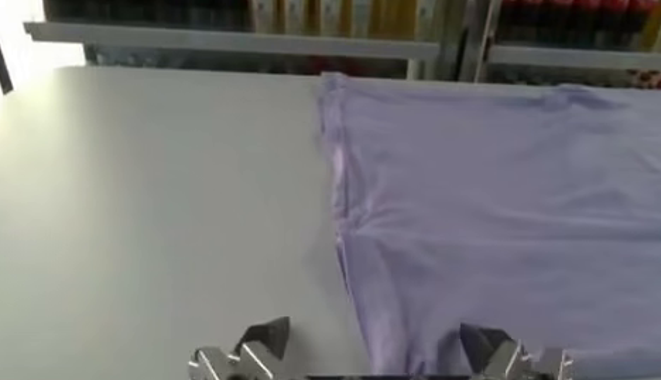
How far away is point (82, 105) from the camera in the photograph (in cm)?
46.1

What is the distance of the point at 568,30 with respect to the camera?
113.6 centimetres

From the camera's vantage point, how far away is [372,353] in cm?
22.4

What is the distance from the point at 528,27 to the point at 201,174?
3.346 feet

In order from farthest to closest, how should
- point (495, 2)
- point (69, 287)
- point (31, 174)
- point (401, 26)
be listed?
1. point (401, 26)
2. point (495, 2)
3. point (31, 174)
4. point (69, 287)

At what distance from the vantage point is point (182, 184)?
35.2 centimetres

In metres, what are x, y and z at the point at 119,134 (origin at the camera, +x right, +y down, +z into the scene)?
(-0.183, -0.047, 0.414)

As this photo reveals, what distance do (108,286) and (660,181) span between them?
0.437 m

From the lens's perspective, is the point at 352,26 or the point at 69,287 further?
the point at 352,26

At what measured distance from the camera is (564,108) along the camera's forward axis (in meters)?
0.532

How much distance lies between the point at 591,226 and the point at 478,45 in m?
0.769

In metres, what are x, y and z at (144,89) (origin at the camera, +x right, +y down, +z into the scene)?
(-0.194, -0.104, 0.503)

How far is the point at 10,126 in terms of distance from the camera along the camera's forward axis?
0.412 meters

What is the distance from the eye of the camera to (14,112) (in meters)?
0.438

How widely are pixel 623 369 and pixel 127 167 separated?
13.82 inches

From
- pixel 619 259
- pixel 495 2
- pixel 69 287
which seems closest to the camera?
pixel 69 287

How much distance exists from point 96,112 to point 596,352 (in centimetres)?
44.8

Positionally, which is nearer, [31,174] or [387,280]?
[387,280]

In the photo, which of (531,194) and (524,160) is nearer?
(531,194)

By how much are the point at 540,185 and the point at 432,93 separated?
0.199m

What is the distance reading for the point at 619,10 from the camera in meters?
1.107

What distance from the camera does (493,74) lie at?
1.357 m

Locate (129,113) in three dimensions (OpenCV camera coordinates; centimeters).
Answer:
(-19.0, -7.1, 45.2)
